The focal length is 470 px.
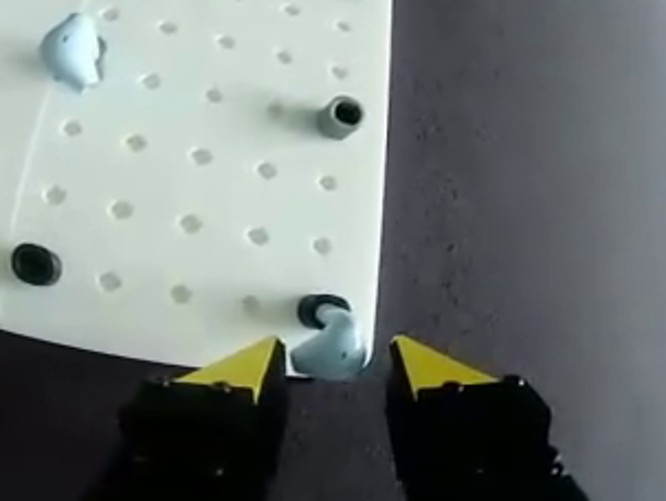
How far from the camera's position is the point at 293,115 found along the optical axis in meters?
0.144

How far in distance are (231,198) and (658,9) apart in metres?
0.421

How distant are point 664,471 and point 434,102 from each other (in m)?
0.278

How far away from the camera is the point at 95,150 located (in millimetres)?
118

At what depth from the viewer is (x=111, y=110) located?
0.396 ft

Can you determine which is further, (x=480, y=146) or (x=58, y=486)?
(x=480, y=146)

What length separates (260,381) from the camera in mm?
91

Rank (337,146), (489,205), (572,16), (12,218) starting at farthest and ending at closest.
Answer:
(572,16)
(489,205)
(337,146)
(12,218)

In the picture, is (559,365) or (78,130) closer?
(78,130)

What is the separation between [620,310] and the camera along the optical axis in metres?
0.210

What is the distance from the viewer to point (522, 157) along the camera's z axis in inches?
7.56

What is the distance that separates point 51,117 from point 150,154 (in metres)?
0.033

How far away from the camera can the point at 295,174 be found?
14.2 centimetres

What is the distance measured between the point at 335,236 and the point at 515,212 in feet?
0.284

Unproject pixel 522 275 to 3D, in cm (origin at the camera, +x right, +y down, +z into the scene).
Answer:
(7.8, 1.2, 18.3)

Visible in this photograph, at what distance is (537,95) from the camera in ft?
0.667

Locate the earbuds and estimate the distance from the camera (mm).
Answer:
(73, 53), 87 mm

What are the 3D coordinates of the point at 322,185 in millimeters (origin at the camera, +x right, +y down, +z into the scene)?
(-3, -20, 146)
